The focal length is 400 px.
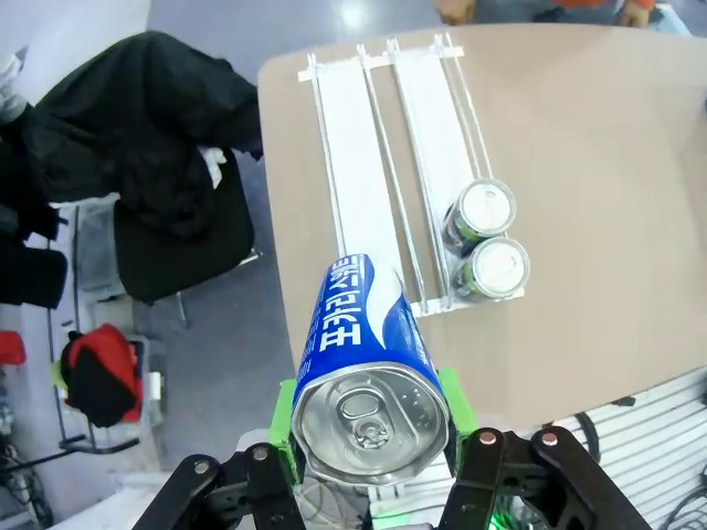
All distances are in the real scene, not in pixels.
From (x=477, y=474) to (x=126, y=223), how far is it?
4.151 ft

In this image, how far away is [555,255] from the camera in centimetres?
48.6

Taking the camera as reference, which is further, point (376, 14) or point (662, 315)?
point (376, 14)

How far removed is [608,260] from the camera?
0.479 metres

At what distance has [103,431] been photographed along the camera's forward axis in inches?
54.09

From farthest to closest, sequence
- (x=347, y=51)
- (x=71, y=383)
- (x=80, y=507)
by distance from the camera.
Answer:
(x=80, y=507), (x=71, y=383), (x=347, y=51)

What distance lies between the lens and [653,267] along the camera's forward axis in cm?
47.2

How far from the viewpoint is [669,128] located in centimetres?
48.7

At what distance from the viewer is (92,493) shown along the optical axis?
4.714 ft

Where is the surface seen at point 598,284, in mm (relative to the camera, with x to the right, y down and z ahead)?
(321, -2, 478)

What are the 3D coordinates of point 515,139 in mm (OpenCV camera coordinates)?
(215, -205, 505)

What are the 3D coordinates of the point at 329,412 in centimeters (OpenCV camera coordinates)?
(-1.0, 3.8, 11.6)

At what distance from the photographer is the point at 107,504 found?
3.990ft

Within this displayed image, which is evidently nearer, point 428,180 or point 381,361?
point 381,361

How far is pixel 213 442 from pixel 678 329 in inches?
60.28

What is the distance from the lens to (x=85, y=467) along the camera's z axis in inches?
57.13

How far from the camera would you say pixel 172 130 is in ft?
3.107

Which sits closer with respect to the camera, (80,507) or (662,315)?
(662,315)

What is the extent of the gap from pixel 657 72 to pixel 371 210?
0.589 meters

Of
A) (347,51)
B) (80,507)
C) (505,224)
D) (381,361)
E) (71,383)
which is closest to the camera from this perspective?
(381,361)

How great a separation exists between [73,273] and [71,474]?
40.09 inches

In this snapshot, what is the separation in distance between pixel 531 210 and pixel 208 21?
190.0cm

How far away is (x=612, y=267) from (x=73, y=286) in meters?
1.827
